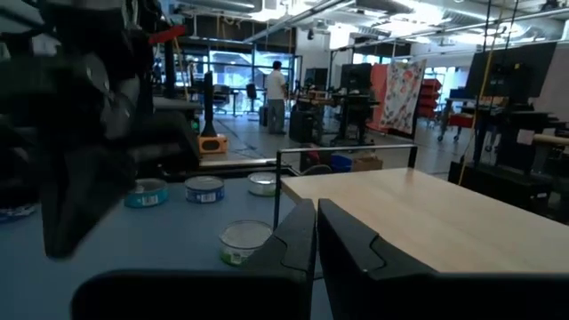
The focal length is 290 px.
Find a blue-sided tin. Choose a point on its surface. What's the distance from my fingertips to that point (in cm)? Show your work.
Where the fingertips would meet: at (315, 211), depth ≈ 10.9 cm
Blue-sided tin: at (204, 187), depth ≈ 61.2 cm
Ahead = object depth − fingertip depth = 61.2 − 10.9 = 50.3 cm
Right of the fingertips ≈ -18.3 cm
Down from the fingertips ≈ 3.5 cm
Distance = √(ahead² + right² + down²) = √(50.3² + (-18.3)² + 3.5²) = 53.6 cm
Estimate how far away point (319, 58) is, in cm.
506.4
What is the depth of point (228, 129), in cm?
483.0
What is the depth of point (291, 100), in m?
5.018
